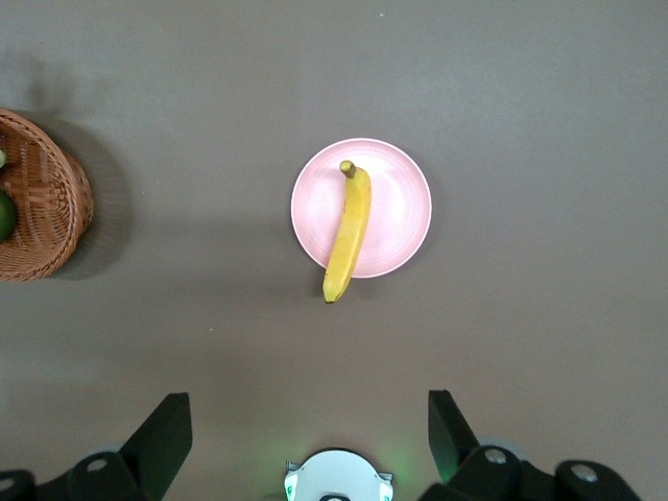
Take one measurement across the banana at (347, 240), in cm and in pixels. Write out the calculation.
Actual size ≈ 18.1 cm
Opposite edges: (339, 298), (358, 167)
Size in pixels = sqrt((358 - 339)^2 + (298 - 167)^2) = 132 px
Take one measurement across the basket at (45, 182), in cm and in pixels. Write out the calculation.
Actual size ≈ 19.8 cm
Opposite edges: (46, 135), (46, 276)
Size in pixels = 276 - 135 = 141 px
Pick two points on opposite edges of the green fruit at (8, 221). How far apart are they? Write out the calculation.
Actual size ≈ 6.2 cm
Opposite edges: (8, 195), (8, 237)
Size in pixels = 237 - 195 = 42 px
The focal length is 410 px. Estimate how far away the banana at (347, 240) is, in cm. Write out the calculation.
Distance from the camera = focal length * actual size / size in pixels = 410 * 18.1 / 132 = 56.2 cm
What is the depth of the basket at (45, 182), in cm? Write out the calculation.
Distance from the camera = focal length * actual size / size in pixels = 410 * 19.8 / 141 = 57.6 cm
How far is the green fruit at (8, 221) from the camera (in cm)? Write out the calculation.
Distance from the camera = focal length * actual size / size in pixels = 410 * 6.2 / 42 = 60.5 cm
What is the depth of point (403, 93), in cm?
55.0
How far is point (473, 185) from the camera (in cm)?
57.1
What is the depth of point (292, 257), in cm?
61.6
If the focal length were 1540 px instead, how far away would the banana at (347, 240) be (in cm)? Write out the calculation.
Distance from the camera = focal length * actual size / size in pixels = 1540 * 18.1 / 132 = 211.2 cm
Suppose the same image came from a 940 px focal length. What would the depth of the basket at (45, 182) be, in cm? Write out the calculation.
Distance from the camera = focal length * actual size / size in pixels = 940 * 19.8 / 141 = 132.0 cm
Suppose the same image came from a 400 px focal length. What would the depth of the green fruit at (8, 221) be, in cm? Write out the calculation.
Distance from the camera = focal length * actual size / size in pixels = 400 * 6.2 / 42 = 59.0 cm
